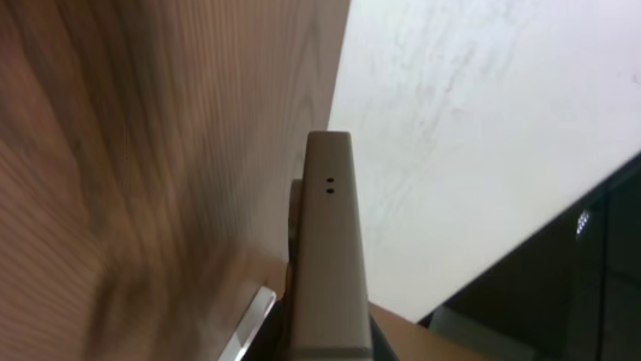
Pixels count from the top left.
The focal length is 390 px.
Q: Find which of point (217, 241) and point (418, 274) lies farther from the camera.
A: point (418, 274)
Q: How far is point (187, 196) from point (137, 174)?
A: about 68 millimeters
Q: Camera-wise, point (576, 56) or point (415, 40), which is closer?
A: point (576, 56)
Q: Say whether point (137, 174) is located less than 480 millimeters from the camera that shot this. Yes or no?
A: yes
